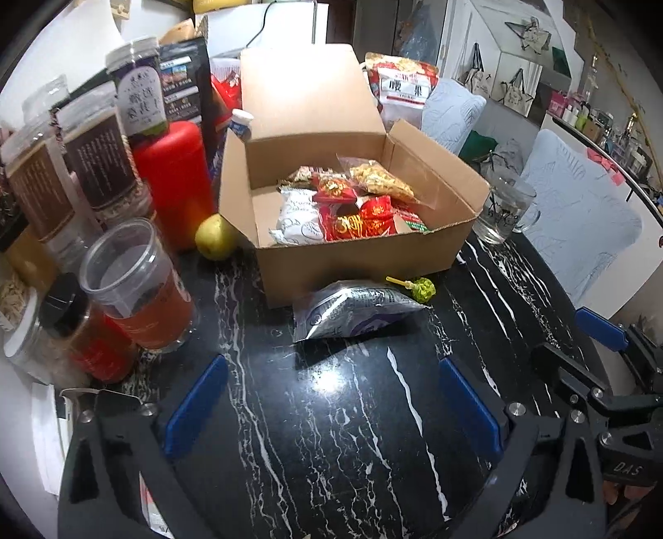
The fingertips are 0.100 m off the work surface.
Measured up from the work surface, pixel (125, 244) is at 0.092 m.
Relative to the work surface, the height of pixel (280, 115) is 0.116 m.
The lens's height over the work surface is 0.225 m.
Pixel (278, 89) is 0.154 m above the work surface.
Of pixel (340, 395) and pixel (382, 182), pixel (382, 182) is higher.
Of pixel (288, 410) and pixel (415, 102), pixel (288, 410) is lower.
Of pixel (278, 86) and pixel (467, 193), pixel (467, 193) is lower.
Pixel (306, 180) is 0.045 m above the work surface.
